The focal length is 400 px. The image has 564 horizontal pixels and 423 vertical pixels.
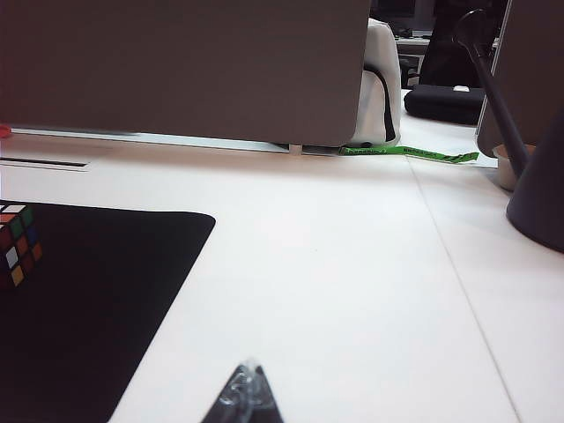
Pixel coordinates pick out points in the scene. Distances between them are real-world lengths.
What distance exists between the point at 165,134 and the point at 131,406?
0.557 metres

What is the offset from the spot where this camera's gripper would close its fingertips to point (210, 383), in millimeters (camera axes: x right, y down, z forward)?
(-45, 84, 185)

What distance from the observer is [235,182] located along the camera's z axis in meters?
0.597

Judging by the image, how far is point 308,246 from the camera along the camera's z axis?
0.447m

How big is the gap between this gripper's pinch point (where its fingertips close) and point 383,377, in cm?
22.6

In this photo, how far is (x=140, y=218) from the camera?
486 mm

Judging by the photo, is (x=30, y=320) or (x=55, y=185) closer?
(x=30, y=320)

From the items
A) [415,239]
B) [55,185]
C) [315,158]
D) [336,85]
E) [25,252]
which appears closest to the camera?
[25,252]

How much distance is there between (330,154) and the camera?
73.0 centimetres

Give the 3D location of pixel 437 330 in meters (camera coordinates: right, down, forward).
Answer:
(0.126, 0.100, 0.337)

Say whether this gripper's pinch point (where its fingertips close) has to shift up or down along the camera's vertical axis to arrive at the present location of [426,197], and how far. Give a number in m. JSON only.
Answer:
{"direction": "up", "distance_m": 0.055}

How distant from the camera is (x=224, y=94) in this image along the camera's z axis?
68.5cm

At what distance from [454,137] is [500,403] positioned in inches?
27.29

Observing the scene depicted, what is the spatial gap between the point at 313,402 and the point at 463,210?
1.238ft

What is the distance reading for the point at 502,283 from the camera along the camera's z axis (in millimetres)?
399

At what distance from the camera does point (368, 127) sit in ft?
2.434

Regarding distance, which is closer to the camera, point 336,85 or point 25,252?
point 25,252

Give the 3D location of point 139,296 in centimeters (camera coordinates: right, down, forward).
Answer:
(-13.0, 7.6, 35.6)

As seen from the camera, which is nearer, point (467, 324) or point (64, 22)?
point (467, 324)

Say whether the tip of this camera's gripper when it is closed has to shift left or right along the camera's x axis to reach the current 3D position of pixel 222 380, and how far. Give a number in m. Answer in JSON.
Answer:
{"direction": "left", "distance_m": 0.037}

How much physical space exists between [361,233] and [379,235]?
2.1 cm

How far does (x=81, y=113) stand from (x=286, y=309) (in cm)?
59.9

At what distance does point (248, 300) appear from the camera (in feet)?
1.184

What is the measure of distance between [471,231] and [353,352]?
0.870 feet

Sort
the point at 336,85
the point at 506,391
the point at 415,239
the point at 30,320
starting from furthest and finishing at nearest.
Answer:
the point at 336,85 > the point at 415,239 > the point at 30,320 > the point at 506,391

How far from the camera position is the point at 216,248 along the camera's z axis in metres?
0.436

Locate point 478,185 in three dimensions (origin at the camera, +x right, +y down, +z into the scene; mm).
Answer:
(299, -39, 627)
